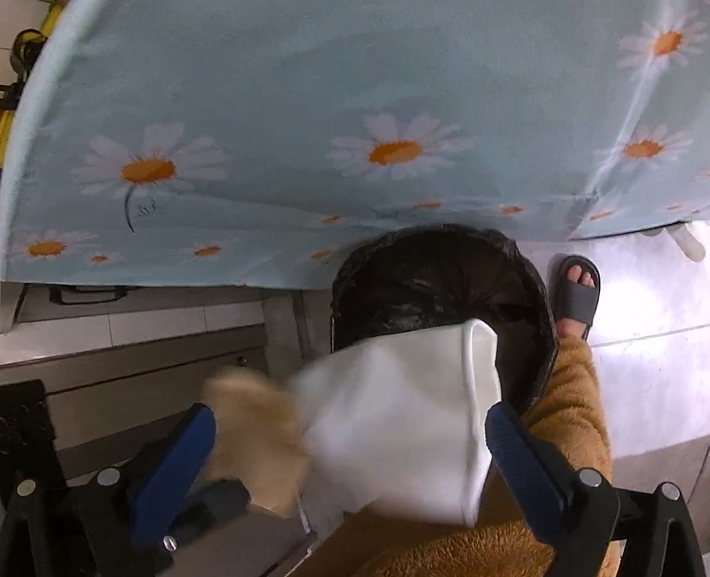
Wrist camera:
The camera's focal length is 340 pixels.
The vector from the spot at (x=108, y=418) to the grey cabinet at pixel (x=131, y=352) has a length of 17.5 centimetres.
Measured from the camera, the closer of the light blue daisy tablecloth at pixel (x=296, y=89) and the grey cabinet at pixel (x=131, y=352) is the light blue daisy tablecloth.
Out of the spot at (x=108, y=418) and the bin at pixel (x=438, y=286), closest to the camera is the bin at pixel (x=438, y=286).
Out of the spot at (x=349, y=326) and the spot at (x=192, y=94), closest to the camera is the spot at (x=192, y=94).
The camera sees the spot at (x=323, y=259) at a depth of 39.5 centimetres.
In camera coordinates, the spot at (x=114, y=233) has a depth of 15.2 centimetres.
